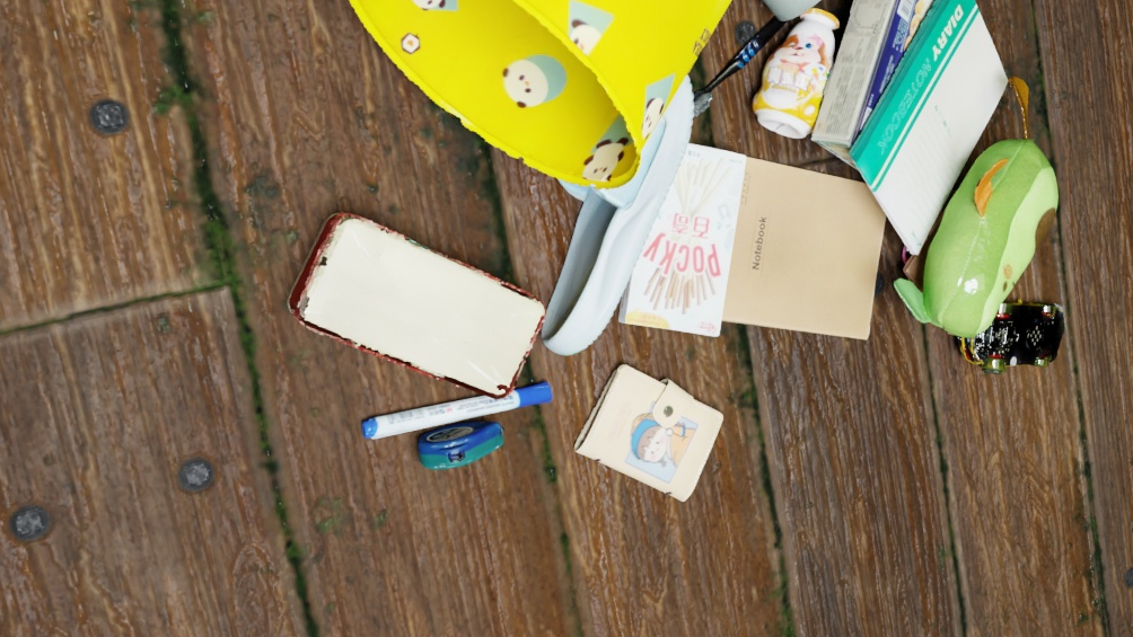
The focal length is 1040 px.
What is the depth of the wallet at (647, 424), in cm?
87.2
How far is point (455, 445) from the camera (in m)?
0.763
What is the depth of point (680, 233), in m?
0.853
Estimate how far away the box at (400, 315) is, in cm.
74.8
